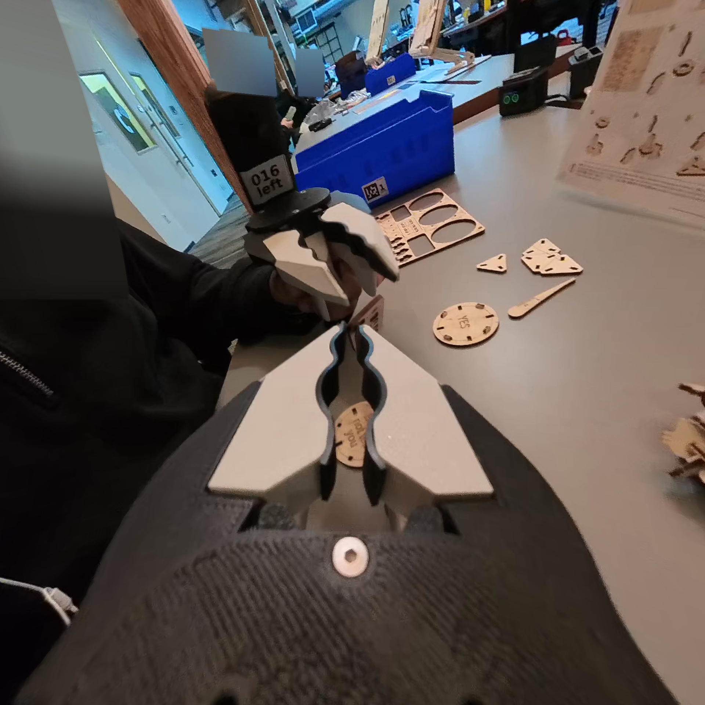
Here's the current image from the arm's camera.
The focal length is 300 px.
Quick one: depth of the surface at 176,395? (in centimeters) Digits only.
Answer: 29.0
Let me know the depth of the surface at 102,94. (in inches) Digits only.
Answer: 132.6
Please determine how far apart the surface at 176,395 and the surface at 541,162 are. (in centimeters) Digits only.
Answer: 53.5
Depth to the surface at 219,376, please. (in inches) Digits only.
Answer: 13.6
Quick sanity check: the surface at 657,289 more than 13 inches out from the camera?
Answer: No.
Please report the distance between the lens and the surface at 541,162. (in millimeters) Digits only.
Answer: 402
